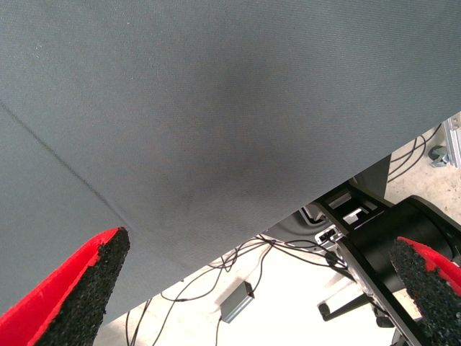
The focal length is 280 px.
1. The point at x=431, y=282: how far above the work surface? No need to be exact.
15 cm
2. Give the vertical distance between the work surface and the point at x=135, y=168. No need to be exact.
0 cm
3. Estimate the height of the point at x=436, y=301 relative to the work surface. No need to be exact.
15 cm
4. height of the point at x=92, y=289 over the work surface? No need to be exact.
13 cm
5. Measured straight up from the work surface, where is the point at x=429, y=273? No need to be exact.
14 cm
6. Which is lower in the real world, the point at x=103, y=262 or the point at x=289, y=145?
the point at x=289, y=145
